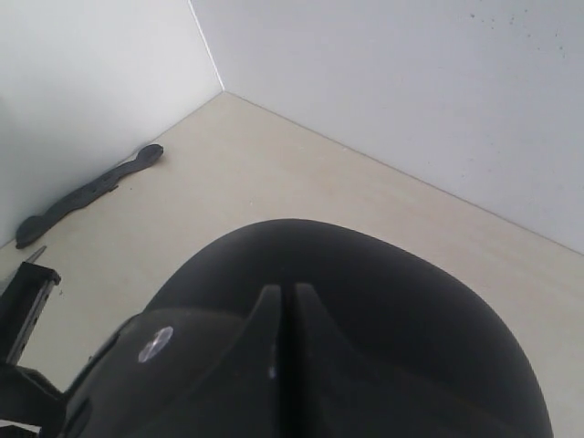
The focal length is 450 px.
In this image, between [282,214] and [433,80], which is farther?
[282,214]

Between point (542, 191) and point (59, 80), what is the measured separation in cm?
71.1

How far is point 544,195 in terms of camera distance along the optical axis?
1.718 ft

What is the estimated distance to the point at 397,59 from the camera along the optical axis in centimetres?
54.2

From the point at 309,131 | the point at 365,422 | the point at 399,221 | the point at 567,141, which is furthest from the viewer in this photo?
the point at 309,131

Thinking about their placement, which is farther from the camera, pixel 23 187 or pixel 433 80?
pixel 23 187

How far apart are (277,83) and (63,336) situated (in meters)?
0.504

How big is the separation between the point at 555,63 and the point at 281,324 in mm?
428

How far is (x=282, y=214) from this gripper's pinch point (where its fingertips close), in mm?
563

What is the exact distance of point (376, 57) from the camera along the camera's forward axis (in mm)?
563

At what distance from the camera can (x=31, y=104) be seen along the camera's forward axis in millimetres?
710

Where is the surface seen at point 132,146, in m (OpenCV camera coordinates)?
(-0.306, -0.098, 0.876)

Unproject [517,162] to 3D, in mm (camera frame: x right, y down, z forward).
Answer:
(260, -39, 519)

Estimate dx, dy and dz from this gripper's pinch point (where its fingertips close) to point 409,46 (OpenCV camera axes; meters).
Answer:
(0.136, -0.204, 0.398)

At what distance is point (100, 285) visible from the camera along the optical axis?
676mm

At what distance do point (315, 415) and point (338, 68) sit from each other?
0.605 meters

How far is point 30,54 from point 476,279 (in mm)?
700

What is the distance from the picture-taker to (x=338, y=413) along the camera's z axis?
0.064 meters

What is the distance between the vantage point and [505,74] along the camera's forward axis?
0.456 meters

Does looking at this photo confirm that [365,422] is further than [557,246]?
No

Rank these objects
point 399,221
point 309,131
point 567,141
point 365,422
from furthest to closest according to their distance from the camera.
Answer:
1. point 309,131
2. point 399,221
3. point 567,141
4. point 365,422

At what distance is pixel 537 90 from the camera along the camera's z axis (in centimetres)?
44.4

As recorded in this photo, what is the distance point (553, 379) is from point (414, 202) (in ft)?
0.882

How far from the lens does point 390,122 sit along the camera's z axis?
2.056 ft

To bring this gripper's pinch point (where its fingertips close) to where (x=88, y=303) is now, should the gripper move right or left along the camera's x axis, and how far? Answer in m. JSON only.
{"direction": "left", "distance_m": 0.294}

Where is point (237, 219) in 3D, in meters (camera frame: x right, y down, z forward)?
(-0.083, 0.035, 0.699)

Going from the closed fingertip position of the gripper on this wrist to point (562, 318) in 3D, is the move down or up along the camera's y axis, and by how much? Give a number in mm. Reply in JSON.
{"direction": "down", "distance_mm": 101}
